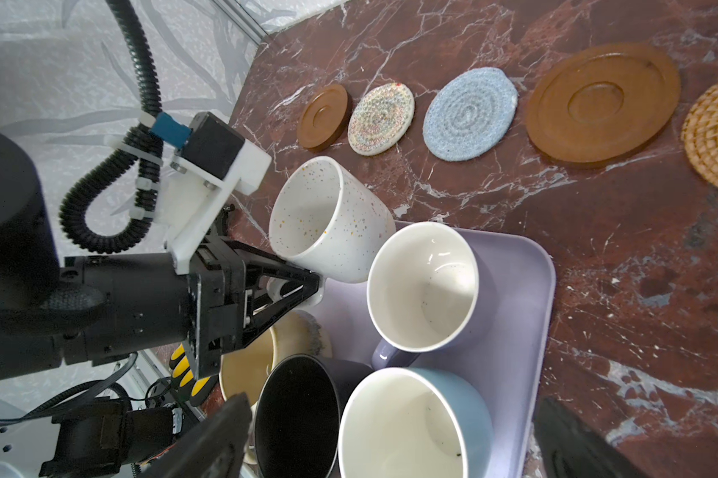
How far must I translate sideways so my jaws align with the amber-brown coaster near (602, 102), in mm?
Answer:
About 191 millimetres right.
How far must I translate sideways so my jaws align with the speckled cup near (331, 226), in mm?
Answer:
About 40 millimetres left.
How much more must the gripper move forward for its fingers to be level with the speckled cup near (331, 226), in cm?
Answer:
Around 14.0 centimetres to go.
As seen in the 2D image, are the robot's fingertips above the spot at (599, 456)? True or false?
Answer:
True.
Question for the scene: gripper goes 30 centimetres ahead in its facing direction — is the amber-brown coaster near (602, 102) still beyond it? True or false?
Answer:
false
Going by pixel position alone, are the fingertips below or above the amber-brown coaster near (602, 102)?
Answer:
The fingertips appear below the amber-brown coaster near (602, 102) in the camera image.
